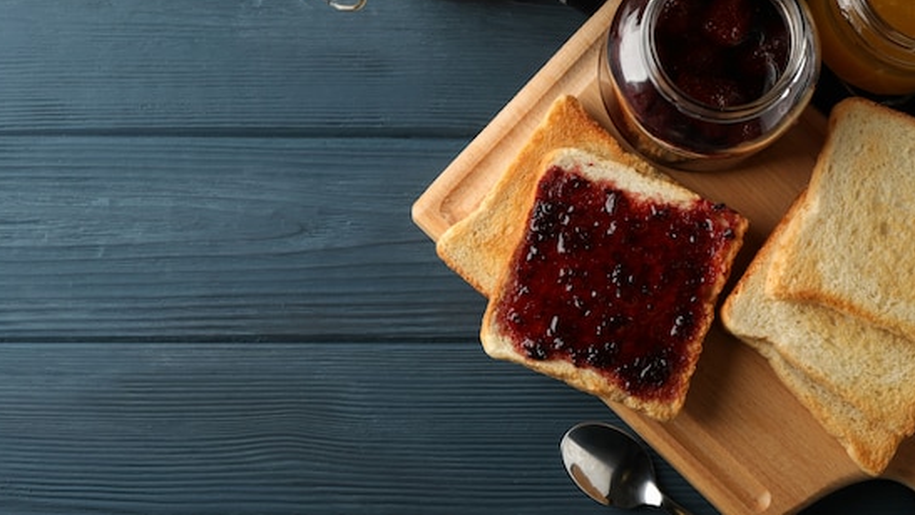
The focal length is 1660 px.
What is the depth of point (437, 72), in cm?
77.7
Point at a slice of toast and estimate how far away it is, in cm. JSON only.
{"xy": [611, 280], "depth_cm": 71.4}
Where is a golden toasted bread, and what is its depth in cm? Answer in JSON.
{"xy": [835, 363], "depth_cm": 71.7}
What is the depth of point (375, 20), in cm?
77.9
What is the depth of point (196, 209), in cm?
78.2
